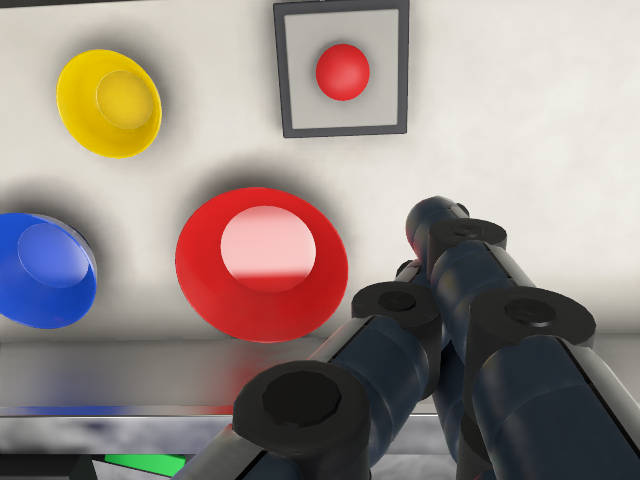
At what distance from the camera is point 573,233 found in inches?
21.49

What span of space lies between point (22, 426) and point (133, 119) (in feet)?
1.050

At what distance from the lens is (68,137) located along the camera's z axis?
52.9cm

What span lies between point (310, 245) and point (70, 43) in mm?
314

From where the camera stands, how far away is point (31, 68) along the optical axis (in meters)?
0.503

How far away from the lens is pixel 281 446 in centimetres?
6.7

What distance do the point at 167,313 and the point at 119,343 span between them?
0.246 feet

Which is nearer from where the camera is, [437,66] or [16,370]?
[437,66]

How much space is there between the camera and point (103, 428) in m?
0.483

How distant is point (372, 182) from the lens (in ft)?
1.751

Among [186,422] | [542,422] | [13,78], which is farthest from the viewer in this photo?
[13,78]

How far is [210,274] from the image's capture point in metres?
0.562

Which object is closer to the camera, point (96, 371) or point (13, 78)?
point (13, 78)

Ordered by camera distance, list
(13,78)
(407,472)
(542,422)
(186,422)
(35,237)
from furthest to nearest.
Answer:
(407,472)
(35,237)
(13,78)
(186,422)
(542,422)

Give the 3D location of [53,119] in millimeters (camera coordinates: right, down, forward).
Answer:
(-277, -125, 523)

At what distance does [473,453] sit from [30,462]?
0.548 meters

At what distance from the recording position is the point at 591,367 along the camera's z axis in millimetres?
63

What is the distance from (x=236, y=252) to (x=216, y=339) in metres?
0.125

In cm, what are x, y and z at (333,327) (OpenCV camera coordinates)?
(1.6, 10.6, 60.8)

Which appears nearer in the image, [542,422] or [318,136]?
[542,422]

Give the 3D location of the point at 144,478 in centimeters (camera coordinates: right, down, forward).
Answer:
(-24.1, 32.8, 69.0)

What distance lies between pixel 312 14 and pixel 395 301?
398mm

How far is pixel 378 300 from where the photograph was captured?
10.1 centimetres
